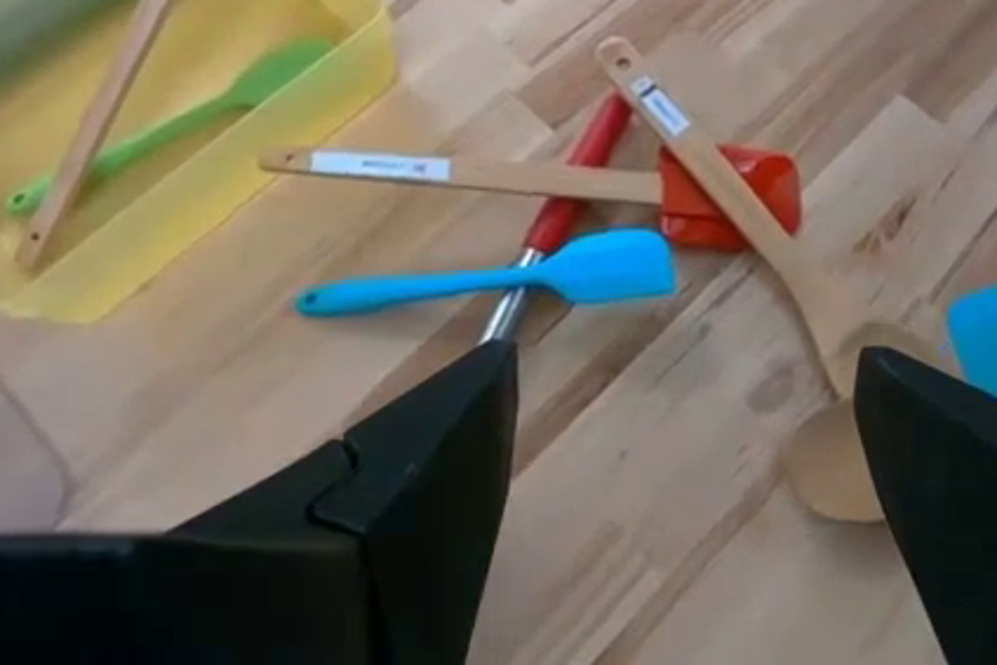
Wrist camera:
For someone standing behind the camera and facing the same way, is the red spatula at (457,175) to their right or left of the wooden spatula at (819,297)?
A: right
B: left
B
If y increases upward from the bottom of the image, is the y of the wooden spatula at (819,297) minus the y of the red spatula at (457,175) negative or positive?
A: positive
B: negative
B
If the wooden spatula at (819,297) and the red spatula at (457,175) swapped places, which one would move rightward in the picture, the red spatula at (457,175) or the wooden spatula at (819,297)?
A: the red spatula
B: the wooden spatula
A
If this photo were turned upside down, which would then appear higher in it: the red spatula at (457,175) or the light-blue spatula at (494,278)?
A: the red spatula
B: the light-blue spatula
B
